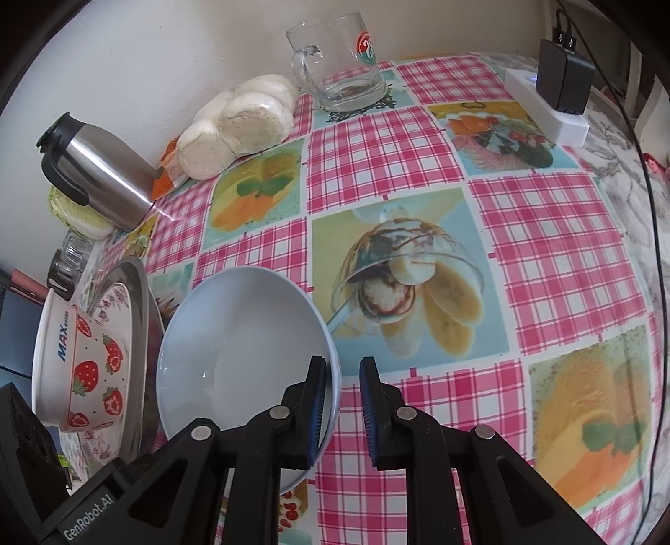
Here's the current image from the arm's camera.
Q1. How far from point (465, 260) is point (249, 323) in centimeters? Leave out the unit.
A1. 13.4

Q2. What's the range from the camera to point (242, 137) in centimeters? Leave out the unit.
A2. 22.9

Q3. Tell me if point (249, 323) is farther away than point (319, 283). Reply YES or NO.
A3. NO.

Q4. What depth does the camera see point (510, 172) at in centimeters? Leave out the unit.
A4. 14.8

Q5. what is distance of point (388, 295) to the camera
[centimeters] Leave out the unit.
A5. 15.2

